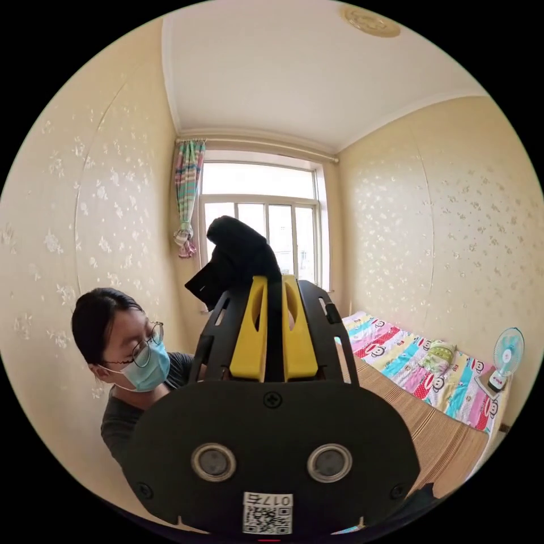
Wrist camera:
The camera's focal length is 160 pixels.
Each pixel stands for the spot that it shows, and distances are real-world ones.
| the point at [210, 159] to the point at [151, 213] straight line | 1.22 m |
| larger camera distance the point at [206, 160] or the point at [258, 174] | the point at [258, 174] |
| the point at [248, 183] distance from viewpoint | 1.90 m |
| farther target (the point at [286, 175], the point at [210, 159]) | the point at [286, 175] |
